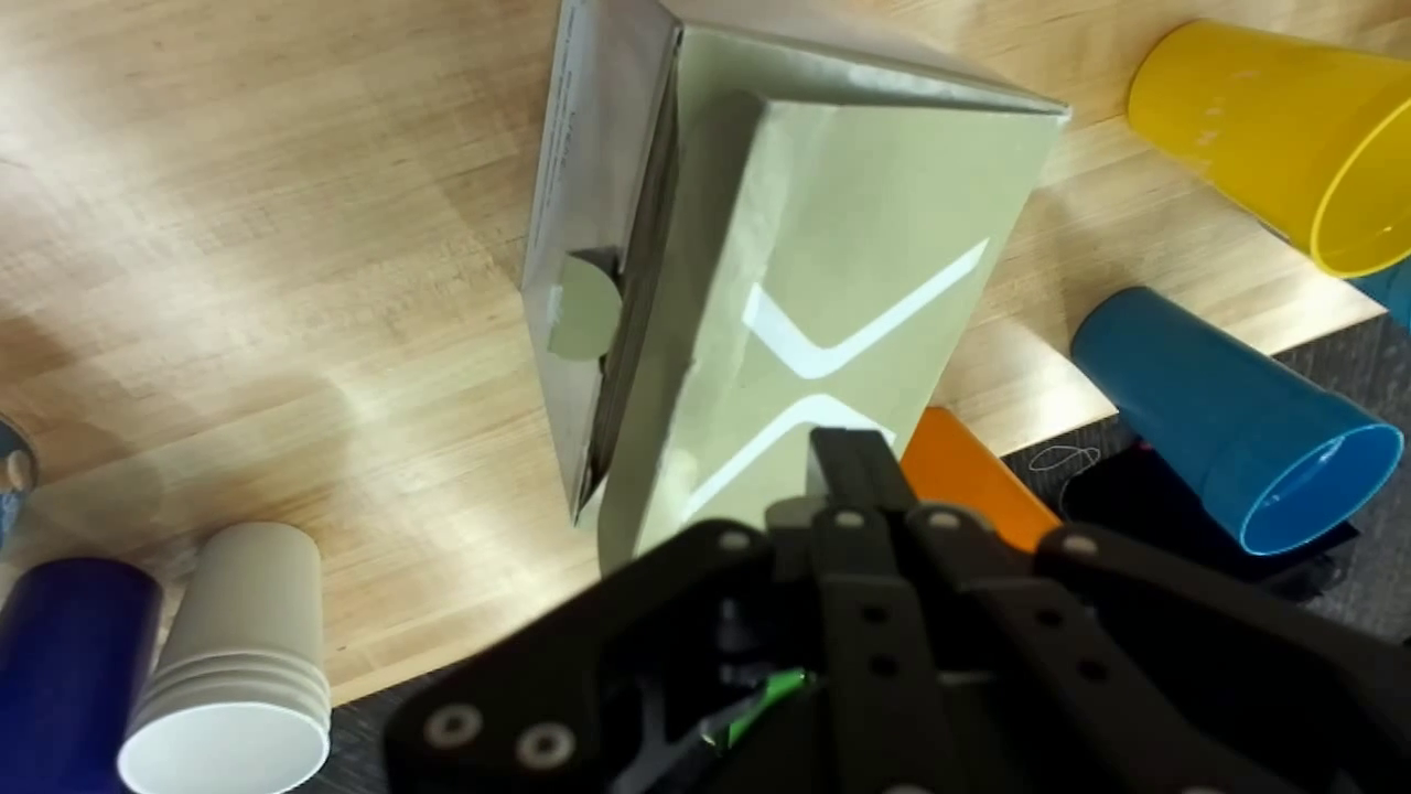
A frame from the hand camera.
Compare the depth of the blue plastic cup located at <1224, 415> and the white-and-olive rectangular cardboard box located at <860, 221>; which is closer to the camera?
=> The white-and-olive rectangular cardboard box.
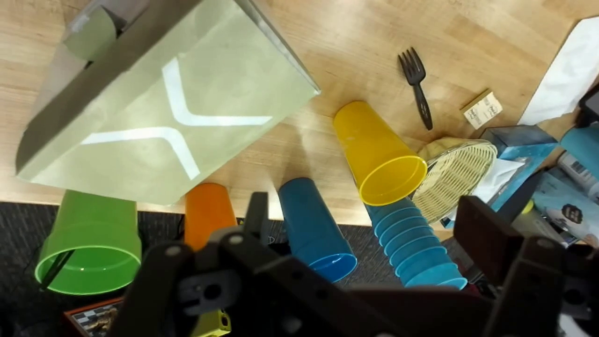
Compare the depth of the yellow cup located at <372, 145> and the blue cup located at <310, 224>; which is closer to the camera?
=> The yellow cup.
